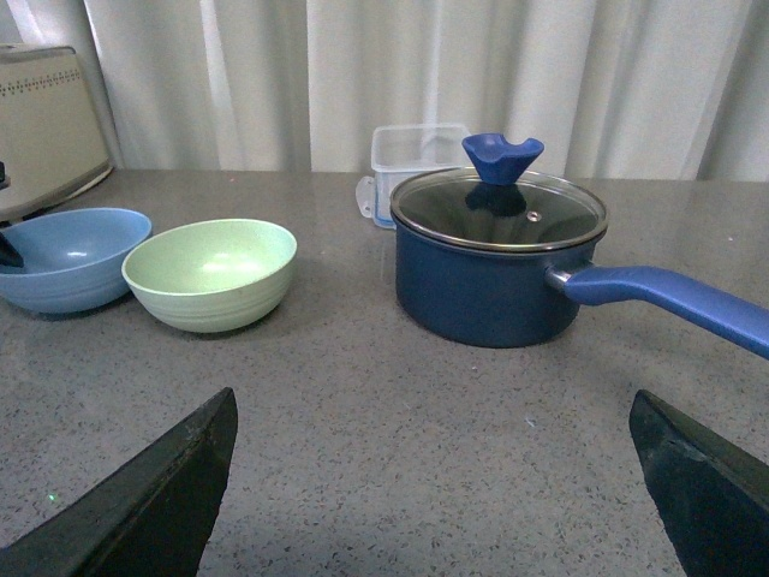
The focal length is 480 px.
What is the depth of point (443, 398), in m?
0.320
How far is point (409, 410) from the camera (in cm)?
31.2
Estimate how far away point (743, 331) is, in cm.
23.0
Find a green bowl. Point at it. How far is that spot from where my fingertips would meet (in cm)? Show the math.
Where the fingertips would meet: pixel (422, 401), depth ≈ 10.0 cm
Green bowl: pixel (212, 275), depth ≈ 44.1 cm
Ahead = object depth − fingertip depth = 44.1 − 10.0 = 34.1 cm
Right of the fingertips ≈ -16.8 cm
Down from the fingertips ≈ -4.0 cm
Total distance = √(ahead² + right² + down²) = √(34.1² + (-16.8)² + (-4.0)²) = 38.2 cm
